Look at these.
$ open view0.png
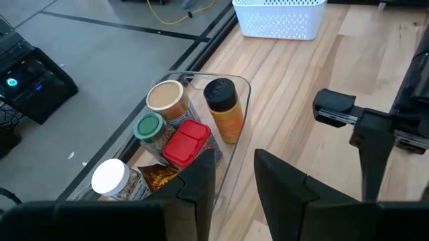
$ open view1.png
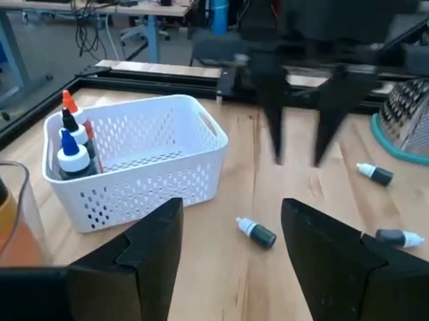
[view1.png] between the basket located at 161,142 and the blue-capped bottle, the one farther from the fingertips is the basket.
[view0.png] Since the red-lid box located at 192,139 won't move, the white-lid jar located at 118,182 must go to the right in the image to meet it.
